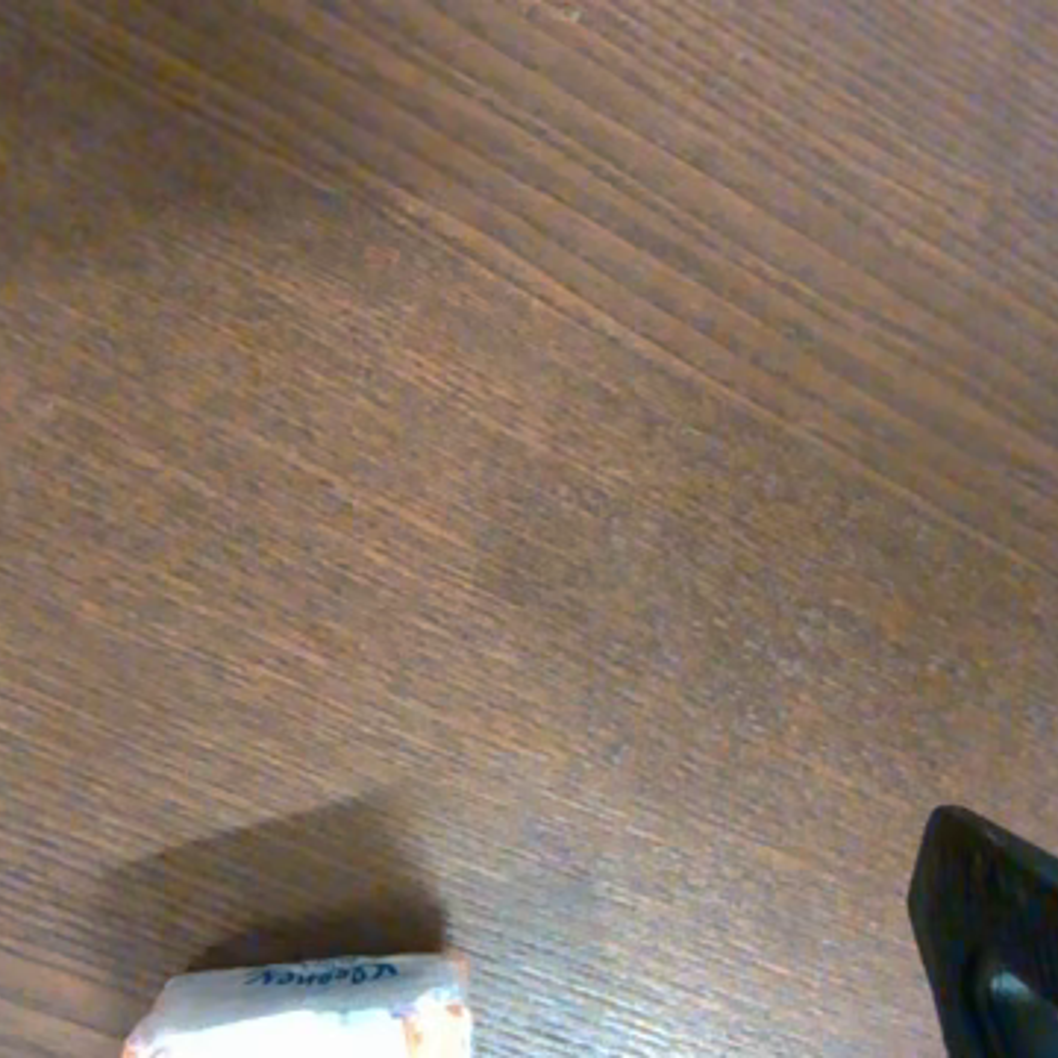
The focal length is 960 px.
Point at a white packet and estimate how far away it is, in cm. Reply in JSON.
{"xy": [339, 1009], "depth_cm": 14.8}
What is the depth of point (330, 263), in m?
0.166
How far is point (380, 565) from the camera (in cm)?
16.9
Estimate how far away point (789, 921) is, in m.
0.181
